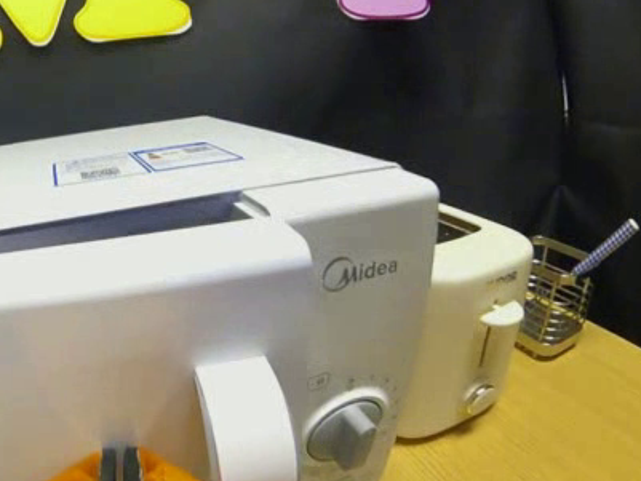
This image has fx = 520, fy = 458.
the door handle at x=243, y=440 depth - 123mm
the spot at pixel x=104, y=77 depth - 556mm
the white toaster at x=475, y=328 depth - 320mm
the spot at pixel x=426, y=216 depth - 189mm
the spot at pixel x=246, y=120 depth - 661mm
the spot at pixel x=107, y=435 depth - 128mm
